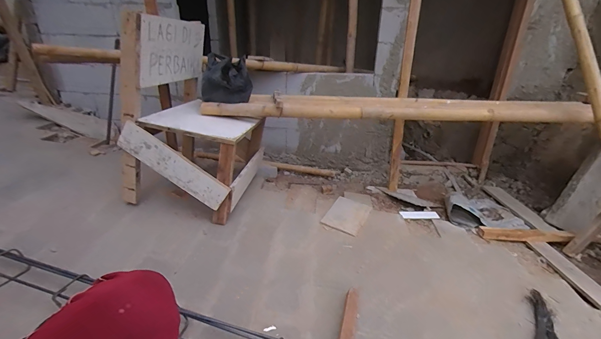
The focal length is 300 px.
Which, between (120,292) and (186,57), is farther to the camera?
(186,57)

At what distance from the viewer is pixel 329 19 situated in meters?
2.618

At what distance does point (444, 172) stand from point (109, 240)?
202.3cm

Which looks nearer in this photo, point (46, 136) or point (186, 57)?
point (186, 57)

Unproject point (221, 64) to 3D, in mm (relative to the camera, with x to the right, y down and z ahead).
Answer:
(-369, -488, 1403)

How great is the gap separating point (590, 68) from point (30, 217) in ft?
7.850

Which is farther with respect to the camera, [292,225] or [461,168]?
[461,168]

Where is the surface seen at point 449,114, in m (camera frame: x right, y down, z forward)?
(0.703, -0.257, 1.420)

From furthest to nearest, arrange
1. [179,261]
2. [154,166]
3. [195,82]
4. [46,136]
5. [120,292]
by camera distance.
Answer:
1. [46,136]
2. [195,82]
3. [154,166]
4. [179,261]
5. [120,292]

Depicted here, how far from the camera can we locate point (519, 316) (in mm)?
1015

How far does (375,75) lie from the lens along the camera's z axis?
2.000 m

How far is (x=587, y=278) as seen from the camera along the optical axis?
121.1 centimetres

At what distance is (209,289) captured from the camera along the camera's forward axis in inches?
38.44

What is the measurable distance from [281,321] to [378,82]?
63.82 inches

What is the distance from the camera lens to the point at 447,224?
1505 millimetres

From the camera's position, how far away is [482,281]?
1142 millimetres

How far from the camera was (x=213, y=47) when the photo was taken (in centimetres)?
258.6

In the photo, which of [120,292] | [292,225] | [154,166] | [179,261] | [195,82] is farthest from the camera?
[195,82]

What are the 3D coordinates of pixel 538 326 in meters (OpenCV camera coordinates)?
(0.778, 0.512, 0.986)

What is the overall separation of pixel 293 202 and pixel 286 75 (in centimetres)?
94.9

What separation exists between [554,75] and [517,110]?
704 mm

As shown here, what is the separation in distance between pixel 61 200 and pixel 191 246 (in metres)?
0.655

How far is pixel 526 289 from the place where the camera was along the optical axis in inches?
44.85
